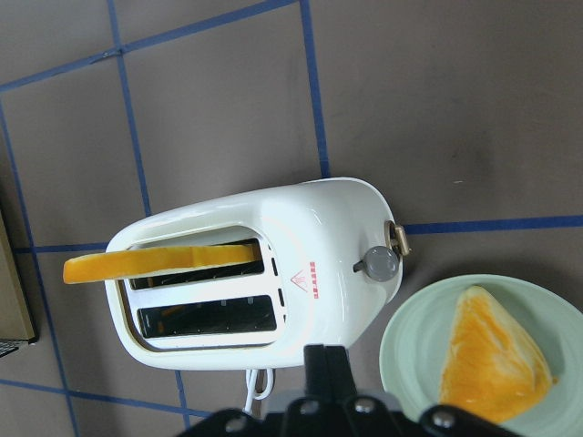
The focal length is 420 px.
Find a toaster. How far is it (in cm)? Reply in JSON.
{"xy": [331, 243], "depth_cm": 27.4}
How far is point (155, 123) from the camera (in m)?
0.511
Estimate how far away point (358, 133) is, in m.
0.417
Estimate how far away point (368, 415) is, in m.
0.108
